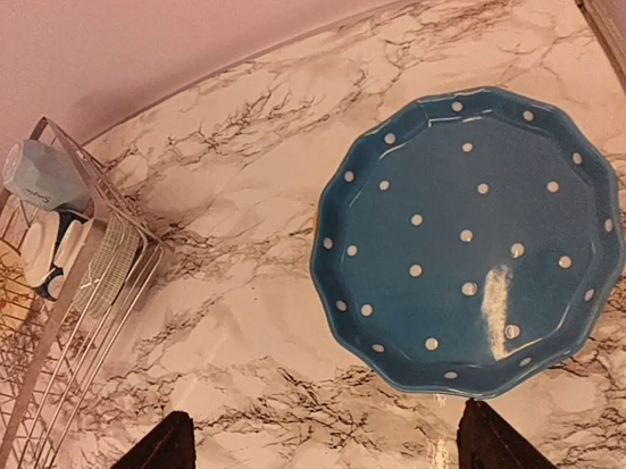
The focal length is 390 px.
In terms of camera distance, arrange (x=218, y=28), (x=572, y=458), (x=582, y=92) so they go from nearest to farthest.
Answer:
(x=572, y=458) → (x=582, y=92) → (x=218, y=28)

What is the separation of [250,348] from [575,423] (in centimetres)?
24.4

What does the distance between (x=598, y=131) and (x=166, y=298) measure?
0.403 metres

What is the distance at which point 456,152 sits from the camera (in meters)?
0.244

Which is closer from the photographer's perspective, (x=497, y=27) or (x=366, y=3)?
(x=497, y=27)

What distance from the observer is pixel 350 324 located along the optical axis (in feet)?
0.786

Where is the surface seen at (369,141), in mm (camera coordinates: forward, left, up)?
(274, -41, 67)

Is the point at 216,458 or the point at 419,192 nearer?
the point at 419,192

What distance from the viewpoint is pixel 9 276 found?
446 millimetres

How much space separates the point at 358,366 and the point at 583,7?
0.385m

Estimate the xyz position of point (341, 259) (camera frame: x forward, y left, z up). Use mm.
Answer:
(265, -19, -17)

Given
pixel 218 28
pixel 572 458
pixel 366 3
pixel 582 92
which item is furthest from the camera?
pixel 218 28

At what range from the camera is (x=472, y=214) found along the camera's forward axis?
8.91 inches

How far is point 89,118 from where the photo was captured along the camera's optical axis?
0.535m

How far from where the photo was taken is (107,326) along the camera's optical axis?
39.5 centimetres

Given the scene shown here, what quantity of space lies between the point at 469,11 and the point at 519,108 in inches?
6.18

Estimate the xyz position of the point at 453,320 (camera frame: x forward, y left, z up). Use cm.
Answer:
(21.1, -8.1, -5.0)

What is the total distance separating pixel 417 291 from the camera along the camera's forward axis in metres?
0.229

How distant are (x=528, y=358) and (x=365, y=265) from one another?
11.9 centimetres

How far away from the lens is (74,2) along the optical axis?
0.333 meters

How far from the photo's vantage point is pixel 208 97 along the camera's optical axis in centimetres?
43.5

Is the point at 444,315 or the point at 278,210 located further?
the point at 278,210

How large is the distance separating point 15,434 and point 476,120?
0.488 metres
